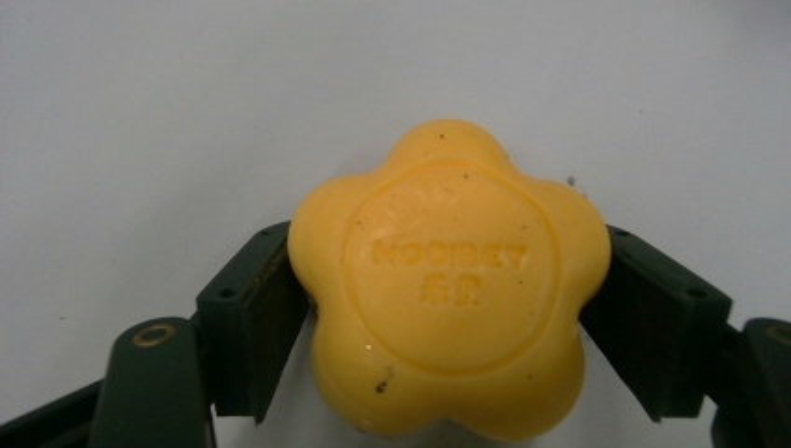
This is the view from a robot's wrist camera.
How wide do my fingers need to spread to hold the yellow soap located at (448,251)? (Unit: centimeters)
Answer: ~5.2 cm
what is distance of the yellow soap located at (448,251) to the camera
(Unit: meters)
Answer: ~0.065 m
